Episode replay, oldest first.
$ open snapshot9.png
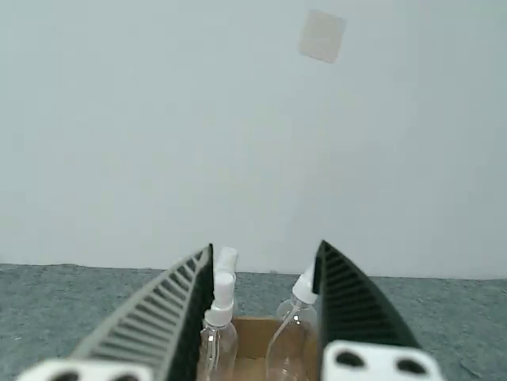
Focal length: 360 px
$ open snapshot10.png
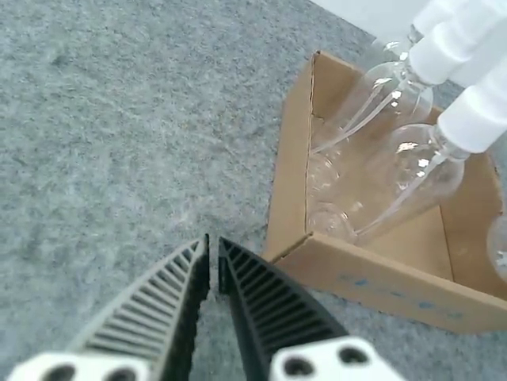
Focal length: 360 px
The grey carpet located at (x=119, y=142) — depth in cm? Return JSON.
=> {"result_cm": 18.8}
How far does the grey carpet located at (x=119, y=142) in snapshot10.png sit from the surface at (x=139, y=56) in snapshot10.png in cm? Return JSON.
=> {"result_cm": 6.3}
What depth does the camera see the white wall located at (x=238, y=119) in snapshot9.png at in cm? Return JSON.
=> {"result_cm": 53.9}
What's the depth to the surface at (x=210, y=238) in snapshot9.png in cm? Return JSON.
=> {"result_cm": 62.7}
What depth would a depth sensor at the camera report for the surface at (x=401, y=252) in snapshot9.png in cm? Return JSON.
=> {"result_cm": 70.7}
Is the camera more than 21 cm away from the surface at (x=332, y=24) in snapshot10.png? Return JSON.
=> {"result": true}
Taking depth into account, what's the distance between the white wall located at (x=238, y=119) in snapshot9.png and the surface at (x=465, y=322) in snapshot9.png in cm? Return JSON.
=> {"result_cm": 51.7}
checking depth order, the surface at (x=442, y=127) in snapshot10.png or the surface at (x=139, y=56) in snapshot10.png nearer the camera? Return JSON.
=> {"result": "surface at (x=442, y=127) in snapshot10.png"}
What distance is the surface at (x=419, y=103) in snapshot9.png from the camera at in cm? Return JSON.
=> {"result_cm": 56.7}
